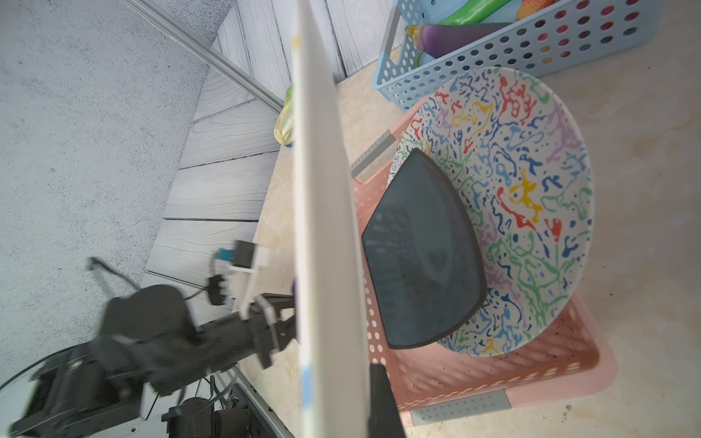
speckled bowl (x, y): 523,170
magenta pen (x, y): No magenta pen in this image.
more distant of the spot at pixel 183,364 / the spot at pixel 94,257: The spot at pixel 94,257.
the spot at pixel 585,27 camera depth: 22.0 centimeters.
